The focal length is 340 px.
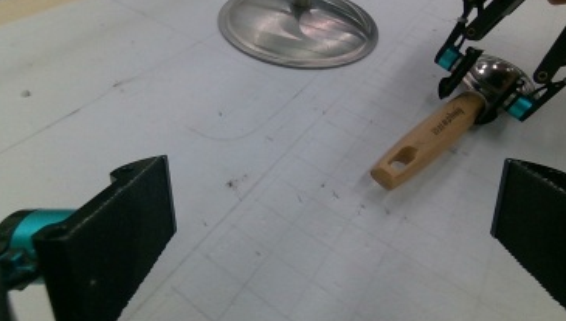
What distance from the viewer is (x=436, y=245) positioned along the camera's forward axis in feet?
0.577

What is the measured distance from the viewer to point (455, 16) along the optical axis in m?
0.351

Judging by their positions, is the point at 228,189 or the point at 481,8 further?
the point at 481,8

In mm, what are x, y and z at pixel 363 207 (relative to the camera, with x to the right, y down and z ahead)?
(46, 26, 189)

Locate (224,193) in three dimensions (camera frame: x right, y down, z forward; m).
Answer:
(-0.032, 0.018, 0.189)

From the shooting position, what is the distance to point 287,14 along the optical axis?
31.3 cm

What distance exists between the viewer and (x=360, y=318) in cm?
15.1

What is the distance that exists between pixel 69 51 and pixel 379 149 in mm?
243

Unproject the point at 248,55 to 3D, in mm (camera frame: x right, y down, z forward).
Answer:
(-28, -86, 274)

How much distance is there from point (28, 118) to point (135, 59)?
0.083 m

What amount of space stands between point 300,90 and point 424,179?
4.27 inches

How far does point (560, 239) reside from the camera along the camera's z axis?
70 millimetres

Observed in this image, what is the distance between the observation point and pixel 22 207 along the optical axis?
6.96 inches

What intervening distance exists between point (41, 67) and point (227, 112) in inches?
5.61

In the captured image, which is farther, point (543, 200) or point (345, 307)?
point (345, 307)

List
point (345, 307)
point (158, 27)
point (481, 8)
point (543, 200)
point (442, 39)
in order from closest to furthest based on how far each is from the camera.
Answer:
point (543, 200) → point (345, 307) → point (481, 8) → point (158, 27) → point (442, 39)

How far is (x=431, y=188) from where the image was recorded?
7.88 inches

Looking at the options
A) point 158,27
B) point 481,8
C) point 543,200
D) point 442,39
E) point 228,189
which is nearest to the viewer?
point 543,200

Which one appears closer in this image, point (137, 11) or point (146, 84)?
point (146, 84)

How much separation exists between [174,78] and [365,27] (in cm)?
18.3

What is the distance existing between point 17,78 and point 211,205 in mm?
175

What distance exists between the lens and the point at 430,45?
0.308 metres

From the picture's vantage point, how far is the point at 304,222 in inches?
7.11
